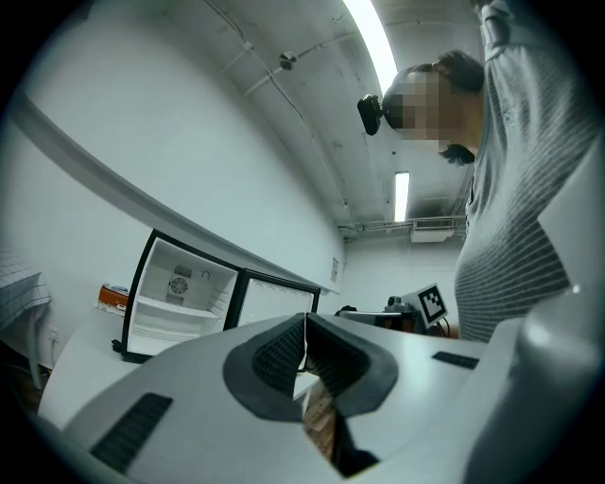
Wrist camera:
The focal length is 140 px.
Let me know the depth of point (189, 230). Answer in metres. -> Around 0.96 metres.
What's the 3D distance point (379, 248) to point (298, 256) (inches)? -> Around 103 inches.
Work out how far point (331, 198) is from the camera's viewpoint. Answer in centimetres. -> Around 283 centimetres.
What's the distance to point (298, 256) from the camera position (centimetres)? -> Around 207 centimetres.
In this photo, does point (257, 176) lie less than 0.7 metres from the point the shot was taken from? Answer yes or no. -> No.
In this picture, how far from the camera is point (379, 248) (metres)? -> Around 3.61 metres.
